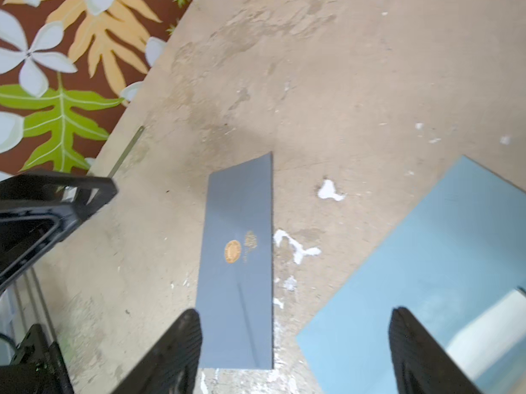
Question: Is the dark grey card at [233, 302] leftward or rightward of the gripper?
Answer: For the dark grey card at [233, 302], it's left.

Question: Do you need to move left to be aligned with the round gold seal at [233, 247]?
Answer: Yes.

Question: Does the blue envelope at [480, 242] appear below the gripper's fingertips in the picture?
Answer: No.

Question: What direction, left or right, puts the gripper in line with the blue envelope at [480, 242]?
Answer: Should be right.

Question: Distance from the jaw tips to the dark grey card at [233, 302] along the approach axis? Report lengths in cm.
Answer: 15.8 centimeters more.

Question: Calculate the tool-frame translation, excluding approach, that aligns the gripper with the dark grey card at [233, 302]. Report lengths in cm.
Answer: You'd move 6.8 centimeters left and 18.7 centimeters down.

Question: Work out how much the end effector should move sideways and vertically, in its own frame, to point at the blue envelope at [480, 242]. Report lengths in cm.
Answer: It's 14.7 centimeters right and 6.7 centimeters down.

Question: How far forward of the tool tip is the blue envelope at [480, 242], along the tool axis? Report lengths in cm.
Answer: Roughly 11.5 centimeters ahead of the tips.

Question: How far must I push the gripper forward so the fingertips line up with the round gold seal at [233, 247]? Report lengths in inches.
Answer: 8.1 inches in the pointing direction.

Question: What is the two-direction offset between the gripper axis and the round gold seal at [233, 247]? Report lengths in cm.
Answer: You'd move 7.4 centimeters left and 15.6 centimeters down.

